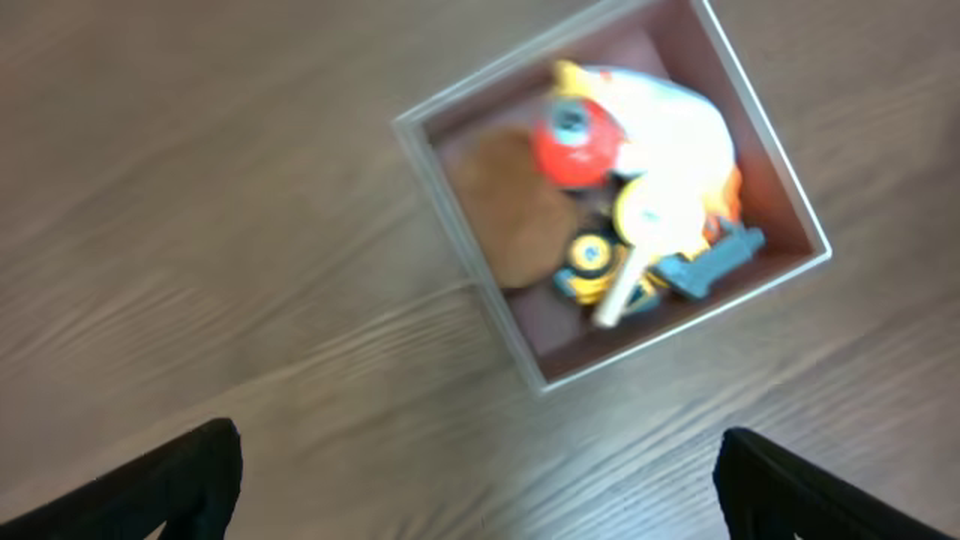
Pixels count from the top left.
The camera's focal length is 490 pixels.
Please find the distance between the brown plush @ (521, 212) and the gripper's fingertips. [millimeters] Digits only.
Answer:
223
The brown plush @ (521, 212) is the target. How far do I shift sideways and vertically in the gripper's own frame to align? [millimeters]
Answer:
24 to the right; 29 down
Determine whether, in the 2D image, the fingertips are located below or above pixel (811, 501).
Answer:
above
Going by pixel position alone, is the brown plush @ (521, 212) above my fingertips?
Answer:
yes
